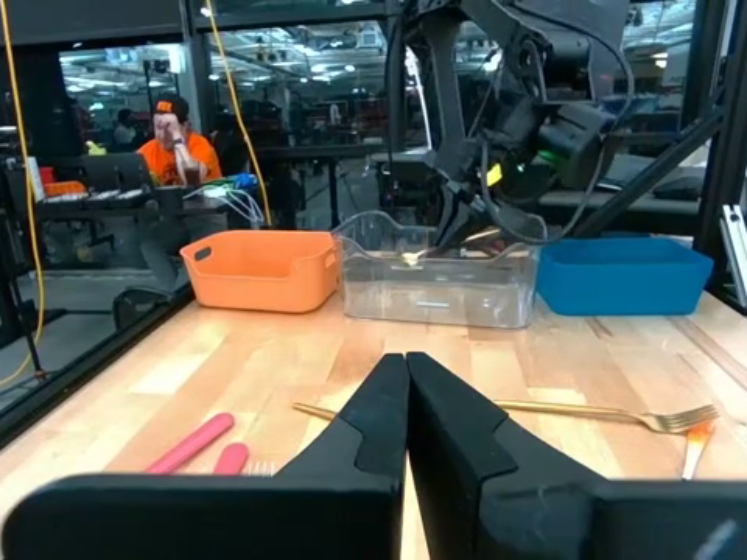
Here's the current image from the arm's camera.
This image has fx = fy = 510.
What's the camera depth reading for the gold fork seen at (677, 422)?

approx. 396 millimeters

Give the lateral move that would center the gripper on the pink handle seen at (220, 422).

left: 123 millimeters

Estimate the vertical offset, in the gripper frame, from the end-effector axis to the gold fork seen at (677, 422).

down: 183 millimeters

